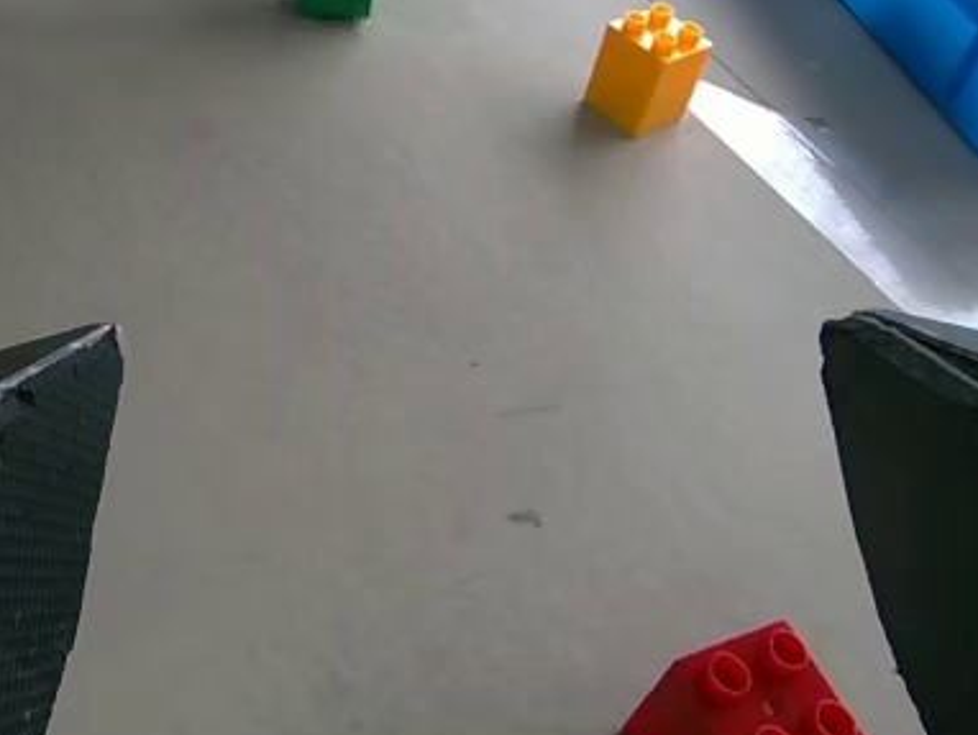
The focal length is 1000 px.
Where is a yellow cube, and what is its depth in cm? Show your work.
Location: (651, 55)
Endpoints: (619, 127), (673, 11)
Span in the image = √((673 − 619)² + (127 − 11)²) = 128 px
Actual span ≈ 4.7 cm
Depth = focal length × actual span ÷ span in the image = 1000 × 4.7 ÷ 128 = 36.7 cm
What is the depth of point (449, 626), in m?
0.24
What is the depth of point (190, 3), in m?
0.41
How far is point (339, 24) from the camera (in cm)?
41.3
